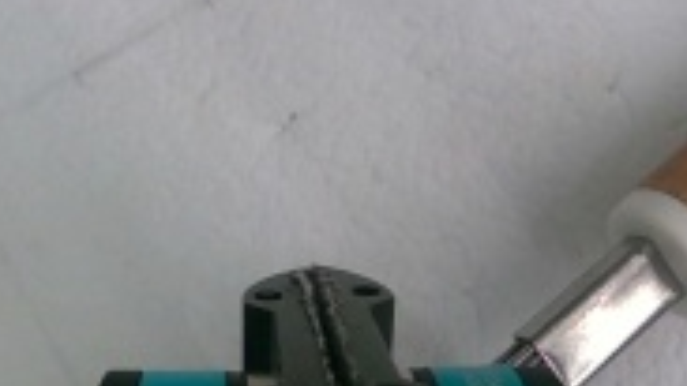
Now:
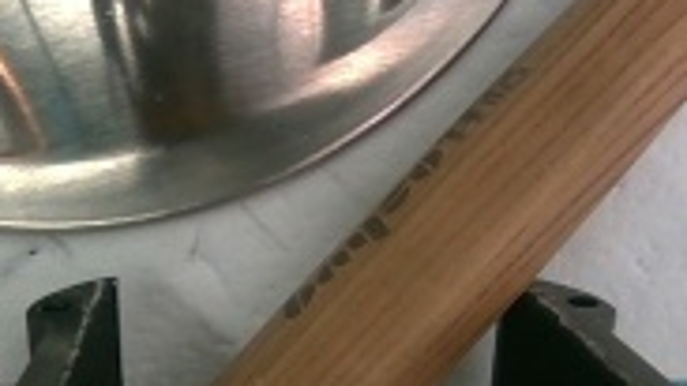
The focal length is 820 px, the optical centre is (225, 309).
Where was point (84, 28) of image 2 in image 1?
out of view
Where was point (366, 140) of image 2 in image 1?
out of view
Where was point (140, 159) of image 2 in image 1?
out of view
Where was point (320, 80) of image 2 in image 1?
out of view
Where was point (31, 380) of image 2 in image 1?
on the gripper
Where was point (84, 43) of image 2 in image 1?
out of view
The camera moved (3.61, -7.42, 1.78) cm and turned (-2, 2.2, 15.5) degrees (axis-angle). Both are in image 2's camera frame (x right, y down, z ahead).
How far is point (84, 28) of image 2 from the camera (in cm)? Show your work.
Same point in image 1: out of view, so can't triangulate
Depth by eye ≈ 10.2 cm
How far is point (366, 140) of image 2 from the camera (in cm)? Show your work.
Same point in image 1: out of view, so can't triangulate
Depth by eye ≈ 10.5 cm
